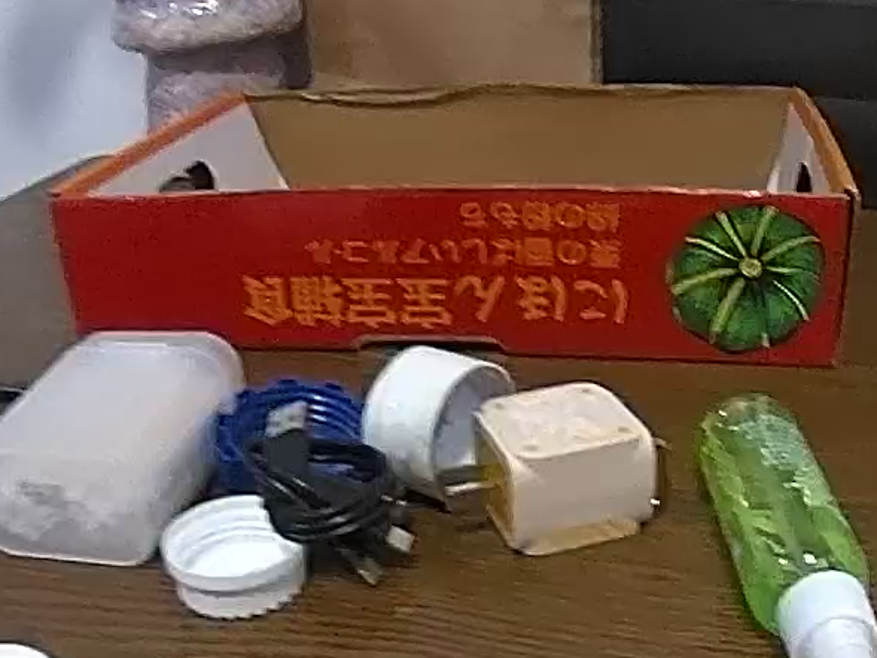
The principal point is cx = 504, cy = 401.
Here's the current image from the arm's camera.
[request] Please state where the green spray bottle is relative to the camera as three numbers (x, y, z) in millimeters, using axes x right, y down, z forward.
[reply] 76, 18, 273
[request] What is the 3D position of the smaller white lid relative to the camera, given as x, y, z in millimeters with axes x right, y down, z forward?
[reply] -67, 29, 291
[request] Could you estimate the x, y, z coordinates of the cream plug adapter relative to the camera? I'd like them in millimeters, and the axes are x right, y down, z forward.
[reply] 23, 12, 304
